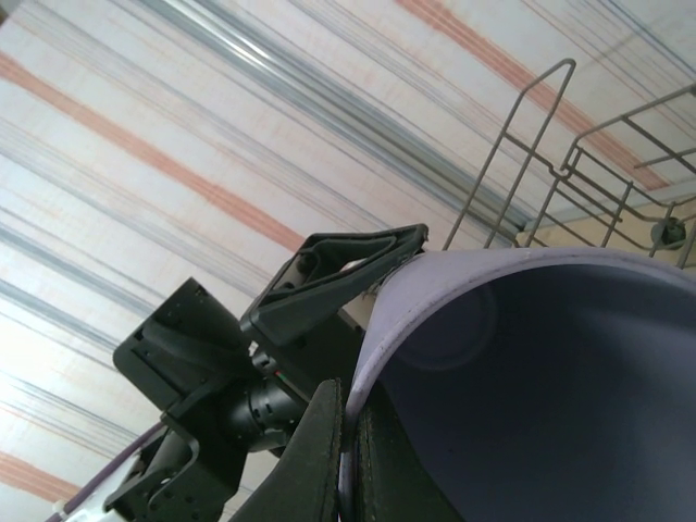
The camera sees the spot at pixel (x=114, y=95) at a depth of 71.5 centimeters.
Comparing how far the spot at pixel (x=594, y=228) and the spot at pixel (x=363, y=273) are from the camera, the farther is the spot at pixel (x=594, y=228).
Along the camera's viewing axis, the spot at pixel (x=194, y=21) is 73.0 centimeters out.
The spot at pixel (x=495, y=369) and the spot at pixel (x=633, y=426) sit about 6.2 centimeters from each other.
The vector from the spot at pixel (x=363, y=273) to the spot at pixel (x=594, y=228) has a length of 57.0 centimeters.
The z-distance from the camera to the spot at pixel (x=633, y=426) is 12.0 centimeters.
The straight-line distance between the spot at pixel (x=194, y=21) and the spot at pixel (x=381, y=48) is 34.9 centimeters.
Of the spot at pixel (x=495, y=369) and the spot at pixel (x=381, y=48), the one with the larger depth is the spot at pixel (x=381, y=48).
